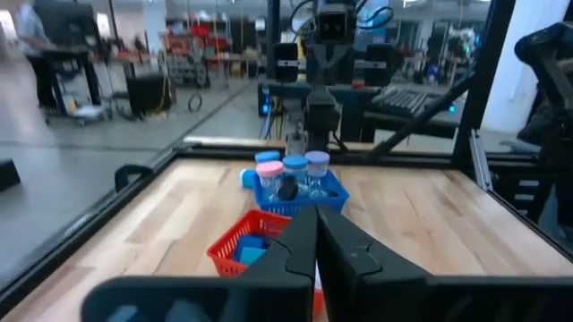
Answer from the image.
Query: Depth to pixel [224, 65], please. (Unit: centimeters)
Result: 480.7 cm
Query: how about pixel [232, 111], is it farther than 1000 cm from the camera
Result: no
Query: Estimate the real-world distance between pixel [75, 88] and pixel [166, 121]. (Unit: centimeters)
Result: 129.2 cm
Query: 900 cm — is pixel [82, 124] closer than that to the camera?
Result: yes
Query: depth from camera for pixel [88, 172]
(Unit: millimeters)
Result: 2497 mm
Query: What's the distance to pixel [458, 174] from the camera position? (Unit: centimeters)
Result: 70.2 cm
